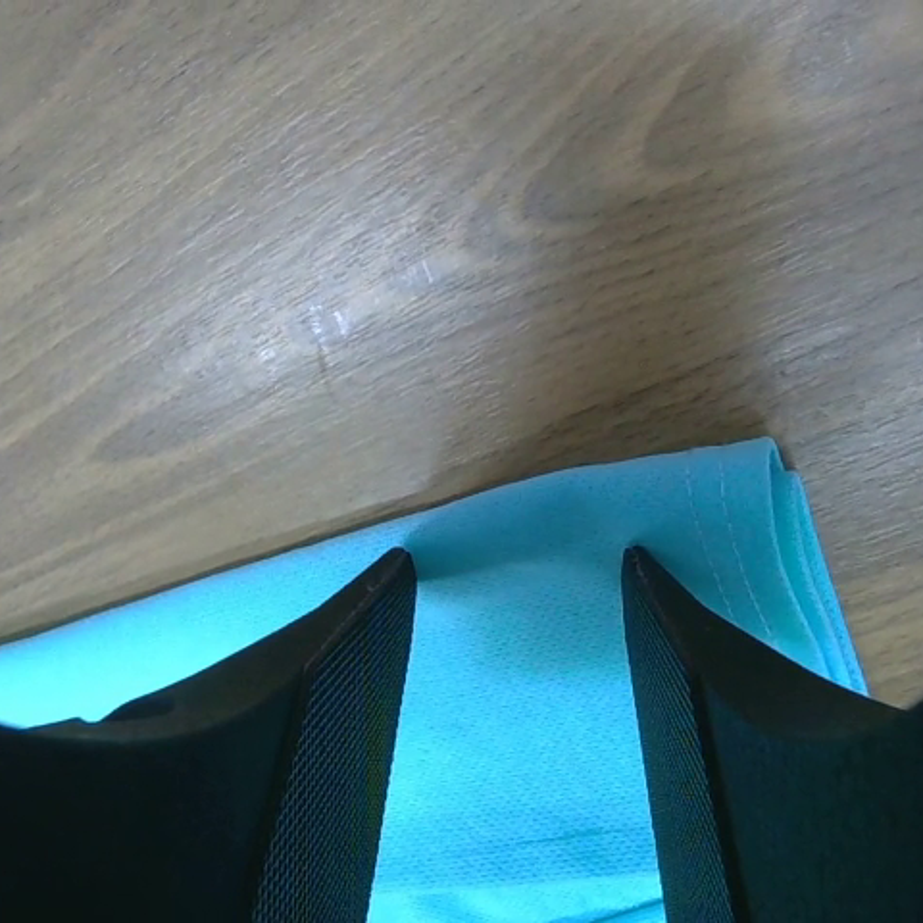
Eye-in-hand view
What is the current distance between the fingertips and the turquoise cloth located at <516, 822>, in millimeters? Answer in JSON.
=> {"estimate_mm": 78}
